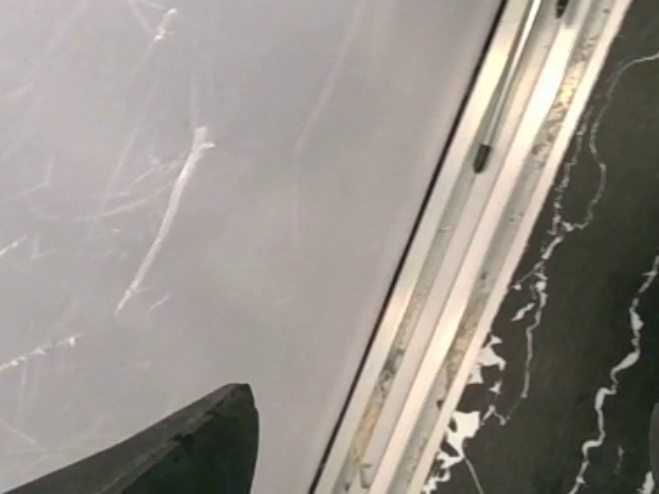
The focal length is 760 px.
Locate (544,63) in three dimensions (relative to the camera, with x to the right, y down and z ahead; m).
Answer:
(0.098, -0.084, 0.341)

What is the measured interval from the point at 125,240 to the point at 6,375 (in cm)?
4.7

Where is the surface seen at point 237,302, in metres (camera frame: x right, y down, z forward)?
(-0.033, 0.021, 0.291)

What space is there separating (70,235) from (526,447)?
0.697 feet

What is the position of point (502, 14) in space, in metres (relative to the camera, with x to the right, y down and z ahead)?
(0.086, -0.115, 0.377)

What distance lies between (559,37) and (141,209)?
0.205 m

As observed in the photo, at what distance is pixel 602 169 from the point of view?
306 mm

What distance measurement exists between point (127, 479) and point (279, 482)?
0.314m

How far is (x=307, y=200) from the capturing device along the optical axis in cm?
30.2

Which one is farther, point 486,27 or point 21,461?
point 486,27

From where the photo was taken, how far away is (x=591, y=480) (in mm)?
310

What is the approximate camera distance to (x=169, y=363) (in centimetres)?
27.2

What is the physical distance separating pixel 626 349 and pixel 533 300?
0.149 feet

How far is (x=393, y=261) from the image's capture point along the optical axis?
0.401 meters

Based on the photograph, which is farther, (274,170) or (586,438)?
(586,438)

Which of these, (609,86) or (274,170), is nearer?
(274,170)

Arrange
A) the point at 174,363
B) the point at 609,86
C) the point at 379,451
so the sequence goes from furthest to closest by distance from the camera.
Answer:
1. the point at 379,451
2. the point at 609,86
3. the point at 174,363

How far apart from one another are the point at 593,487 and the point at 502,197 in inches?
5.41

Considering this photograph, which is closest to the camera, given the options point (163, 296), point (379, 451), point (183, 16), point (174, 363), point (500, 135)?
point (183, 16)

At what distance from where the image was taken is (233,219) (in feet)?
0.878

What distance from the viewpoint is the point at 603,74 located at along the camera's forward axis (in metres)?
0.305

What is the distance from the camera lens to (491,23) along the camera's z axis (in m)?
0.379

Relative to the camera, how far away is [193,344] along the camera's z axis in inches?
10.98
